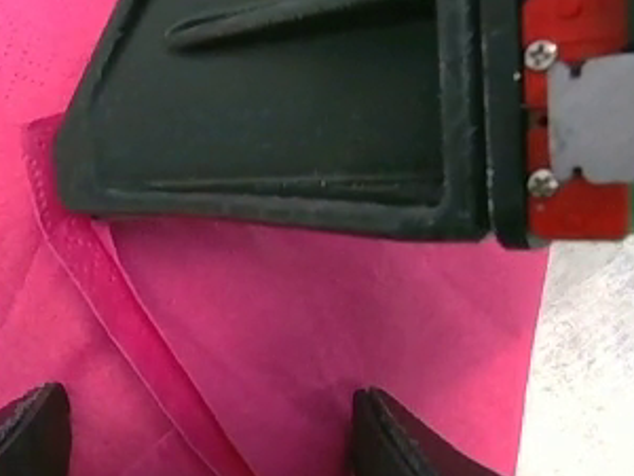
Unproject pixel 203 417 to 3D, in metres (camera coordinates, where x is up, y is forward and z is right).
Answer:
(-0.033, 0.149, -0.021)

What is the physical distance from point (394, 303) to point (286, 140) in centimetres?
7.0

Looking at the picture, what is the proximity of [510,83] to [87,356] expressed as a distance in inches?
4.08

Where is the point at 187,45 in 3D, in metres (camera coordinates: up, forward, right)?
(0.025, 0.111, -0.017)

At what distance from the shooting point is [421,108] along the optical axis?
0.305ft

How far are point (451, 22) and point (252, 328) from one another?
3.66 inches

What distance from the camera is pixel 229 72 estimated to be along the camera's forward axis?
0.107 metres

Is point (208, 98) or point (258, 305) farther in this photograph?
point (258, 305)

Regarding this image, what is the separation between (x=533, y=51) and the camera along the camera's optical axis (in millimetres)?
67

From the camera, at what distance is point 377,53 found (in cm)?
9.5

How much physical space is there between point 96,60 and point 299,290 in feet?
0.200

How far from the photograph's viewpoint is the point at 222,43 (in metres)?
0.107

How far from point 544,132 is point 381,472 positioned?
0.222ft

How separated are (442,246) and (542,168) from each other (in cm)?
10.5

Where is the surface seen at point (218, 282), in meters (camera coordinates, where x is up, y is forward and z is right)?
(-0.008, 0.156, -0.019)

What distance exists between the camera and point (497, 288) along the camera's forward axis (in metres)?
0.178

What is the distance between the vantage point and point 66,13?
6.72 inches

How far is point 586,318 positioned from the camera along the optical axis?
0.189m

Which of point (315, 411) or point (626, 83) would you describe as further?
point (315, 411)

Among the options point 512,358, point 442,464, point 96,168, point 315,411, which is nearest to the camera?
point 442,464

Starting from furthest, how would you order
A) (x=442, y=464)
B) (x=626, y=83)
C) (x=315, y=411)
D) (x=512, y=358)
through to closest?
(x=512, y=358) > (x=315, y=411) > (x=442, y=464) > (x=626, y=83)

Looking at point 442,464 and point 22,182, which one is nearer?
point 442,464

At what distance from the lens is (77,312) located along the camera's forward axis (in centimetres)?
15.0
